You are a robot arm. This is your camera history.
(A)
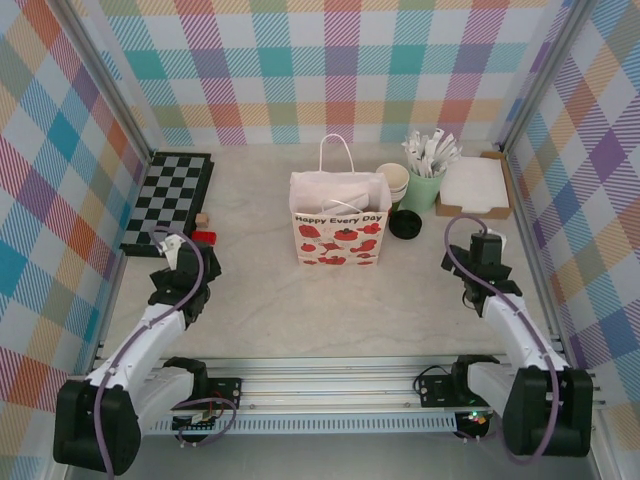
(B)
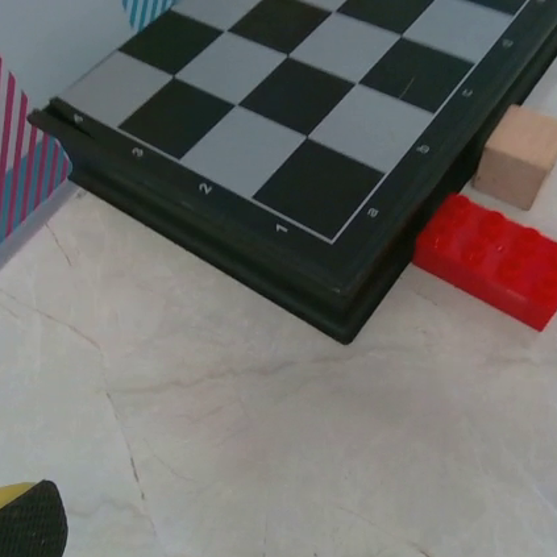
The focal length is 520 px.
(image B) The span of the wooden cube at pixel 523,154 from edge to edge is 1.2 inches.
